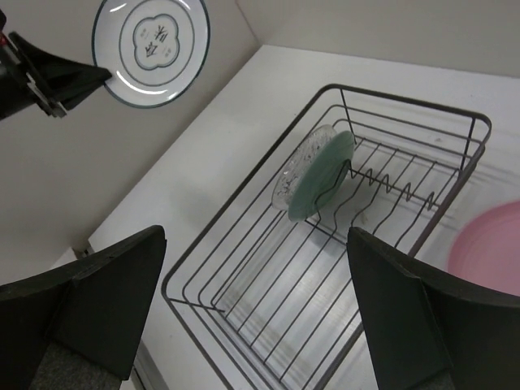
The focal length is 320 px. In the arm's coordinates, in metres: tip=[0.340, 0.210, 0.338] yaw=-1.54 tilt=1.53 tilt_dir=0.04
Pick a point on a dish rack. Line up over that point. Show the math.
Dish rack: pixel (258, 292)
Going straight down, the gripper lands at: (380, 356)
Offset right in the image: about -0.162 m
Offset up in the image: about 0.104 m
Image right, in the arm's axes = (cos(yaw), sin(yaw)) = (cos(-1.54), sin(-1.54)) = (0.031, -1.000)
Image up, in the arm's axes = (-sin(yaw), cos(yaw)) = (1.000, 0.031)
Move = offset right * image right + offset up * image up = -0.162 * (0.031, -1.000) + 0.104 * (1.000, 0.031) = (0.099, 0.165) m
Target = tip + move = (0.340, 0.210) + (0.099, 0.165) = (0.439, 0.375) m
Length of the move = sqrt(0.099^2 + 0.165^2) = 0.192 m
Lined up before the move (within 0.02 m)? 0.192 >= 0.02, so no
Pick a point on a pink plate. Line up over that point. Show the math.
Pink plate: pixel (484, 255)
Going straight down, the gripper lands at: (380, 356)
Offset right in the image: about 0.143 m
Offset up in the image: about 0.096 m
Image right, in the arm's axes = (cos(yaw), sin(yaw)) = (cos(-1.54), sin(-1.54)) = (0.031, -1.000)
Image up, in the arm's axes = (-sin(yaw), cos(yaw)) = (1.000, 0.031)
Move = offset right * image right + offset up * image up = 0.143 * (0.031, -1.000) + 0.096 * (1.000, 0.031) = (0.100, -0.140) m
Target = tip + move = (0.340, 0.210) + (0.100, -0.140) = (0.440, 0.070) m
Length of the move = sqrt(0.100^2 + (-0.140)^2) = 0.172 m
Lined up before the move (within 0.02 m)? 0.172 >= 0.02, so no
